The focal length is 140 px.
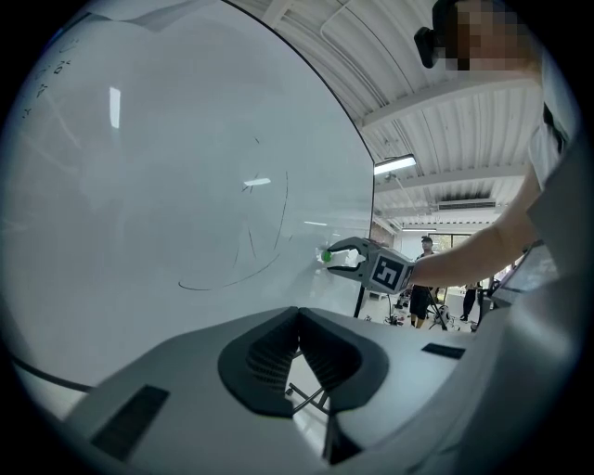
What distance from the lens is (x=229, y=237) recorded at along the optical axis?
20.2cm

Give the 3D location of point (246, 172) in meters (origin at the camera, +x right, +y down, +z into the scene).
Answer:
(-0.084, -0.107, 0.211)

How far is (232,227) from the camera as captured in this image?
203mm

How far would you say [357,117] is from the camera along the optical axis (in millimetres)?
1496

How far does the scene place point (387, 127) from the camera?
1.49 metres

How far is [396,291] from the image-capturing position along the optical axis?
8.64 inches

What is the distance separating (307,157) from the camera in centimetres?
31.5

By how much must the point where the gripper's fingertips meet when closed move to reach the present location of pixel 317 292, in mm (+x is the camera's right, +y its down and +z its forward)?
(50, 108, 275)

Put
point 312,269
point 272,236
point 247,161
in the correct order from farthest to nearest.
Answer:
point 312,269, point 272,236, point 247,161

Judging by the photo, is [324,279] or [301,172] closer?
[301,172]

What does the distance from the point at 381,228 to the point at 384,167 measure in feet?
9.94

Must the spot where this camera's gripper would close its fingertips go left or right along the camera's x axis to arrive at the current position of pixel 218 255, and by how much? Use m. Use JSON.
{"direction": "left", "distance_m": 0.125}

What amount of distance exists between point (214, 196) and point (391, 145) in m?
2.68

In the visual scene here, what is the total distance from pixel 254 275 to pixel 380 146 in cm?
267.3

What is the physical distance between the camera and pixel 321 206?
0.37 m

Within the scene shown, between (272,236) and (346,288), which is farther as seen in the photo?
(346,288)

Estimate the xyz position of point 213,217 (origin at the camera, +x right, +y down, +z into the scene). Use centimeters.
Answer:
(-12.0, -2.7, 18.1)

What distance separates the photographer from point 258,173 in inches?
8.94

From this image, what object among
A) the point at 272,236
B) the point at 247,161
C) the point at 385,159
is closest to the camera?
the point at 247,161

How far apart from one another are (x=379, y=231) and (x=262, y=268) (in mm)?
4778

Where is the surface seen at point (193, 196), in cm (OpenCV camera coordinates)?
(-14.0, -5.5, 15.9)

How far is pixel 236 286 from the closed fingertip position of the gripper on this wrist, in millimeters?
152

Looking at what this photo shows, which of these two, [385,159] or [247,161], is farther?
[385,159]

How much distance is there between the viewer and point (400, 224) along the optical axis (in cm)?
413.0

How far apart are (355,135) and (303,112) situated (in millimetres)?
379

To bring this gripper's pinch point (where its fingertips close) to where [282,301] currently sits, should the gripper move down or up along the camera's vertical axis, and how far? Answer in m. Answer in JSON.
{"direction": "down", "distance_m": 0.089}

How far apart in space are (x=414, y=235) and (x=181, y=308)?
17.699ft
